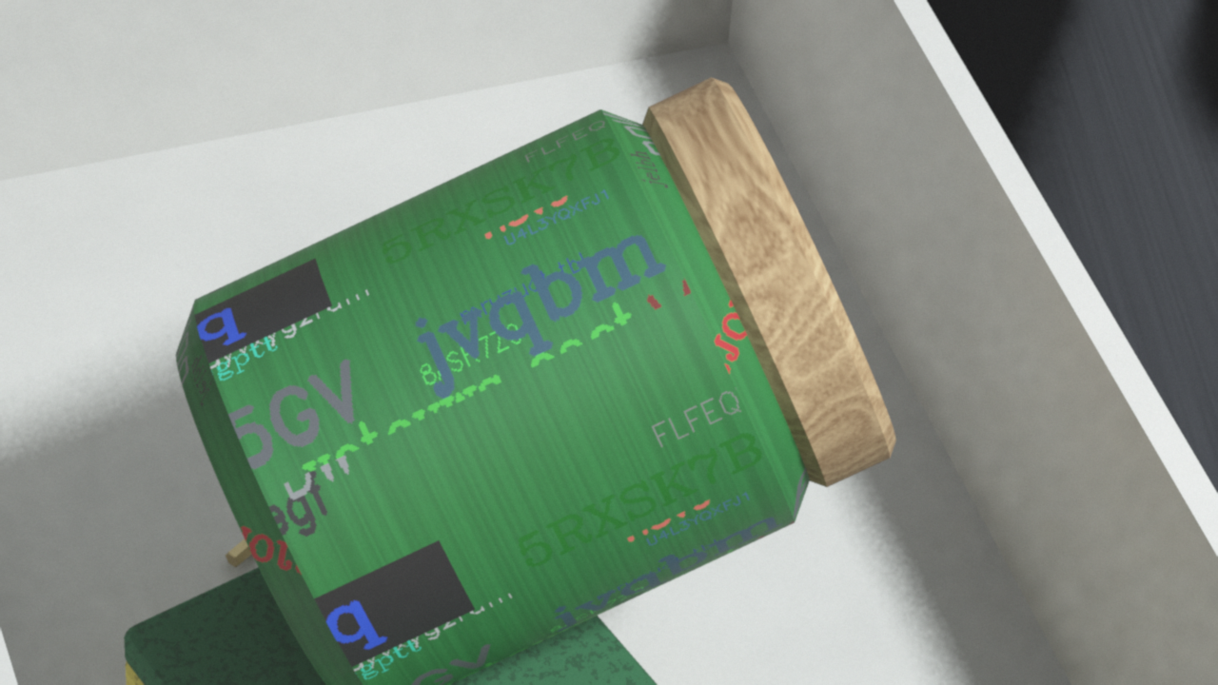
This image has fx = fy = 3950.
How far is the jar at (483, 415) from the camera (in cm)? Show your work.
Actual size ≈ 9.6 cm
Endpoints: (241, 529), (819, 258)
Apparent size = √((819 − 241)² + (529 − 258)²) = 638 px
Distance = focal length × actual size / apparent size = 3950 × 9.6 / 638 = 59.4 cm
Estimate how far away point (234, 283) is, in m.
0.623
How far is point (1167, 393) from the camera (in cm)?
76.1
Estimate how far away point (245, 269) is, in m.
0.766
